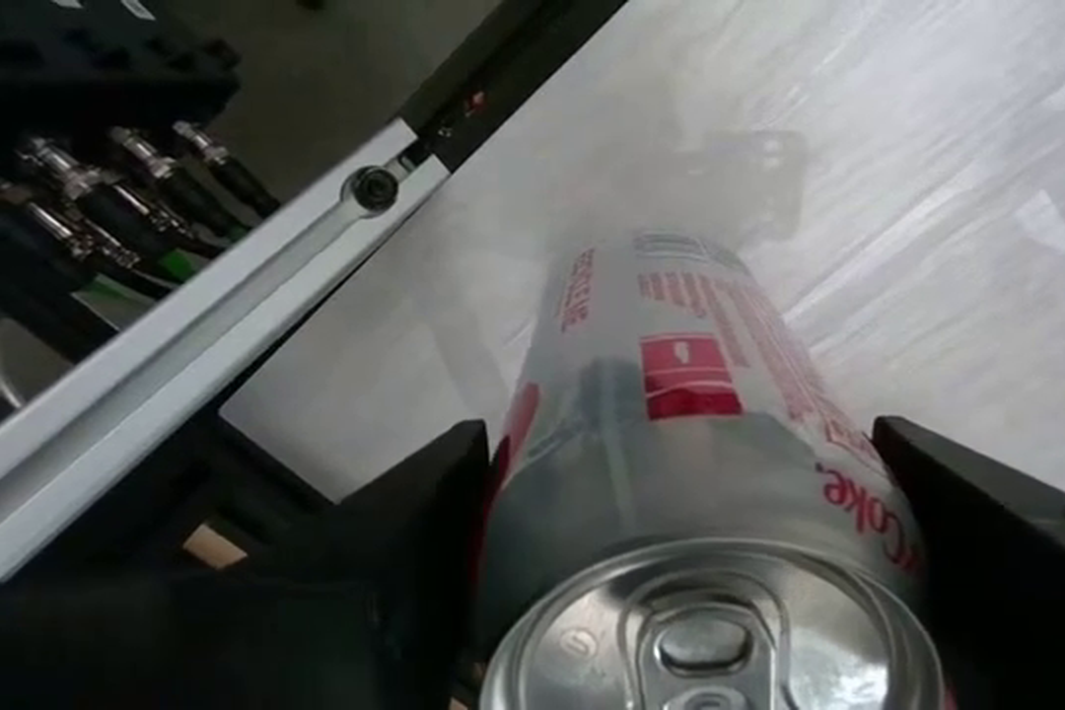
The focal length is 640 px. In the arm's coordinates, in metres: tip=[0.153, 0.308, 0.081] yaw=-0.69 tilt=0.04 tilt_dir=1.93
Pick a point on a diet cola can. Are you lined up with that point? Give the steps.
Diet cola can: pixel (707, 454)
Going straight down, the gripper lands at: (681, 465)
Gap right in the image ≈ 0.001 m
Gap up in the image ≈ 0.018 m
Image right, in the arm's axes = (cos(yaw), sin(yaw)) = (cos(-0.69), sin(-0.69)) = (0.771, -0.637)
Image up, in the arm's axes = (-sin(yaw), cos(yaw)) = (0.637, 0.771)
Move = gap right · image right + gap up · image up = 0.001 · (0.771, -0.637) + 0.018 · (0.637, 0.771) = (0.012, 0.013) m
Goal = tip + move = (0.153, 0.308) + (0.012, 0.013) = (0.165, 0.321) m
Distance to move = √(0.012² + 0.013²) = 0.018 m
Lined up (within 0.02 m)? 0.018 < 0.02, so yes
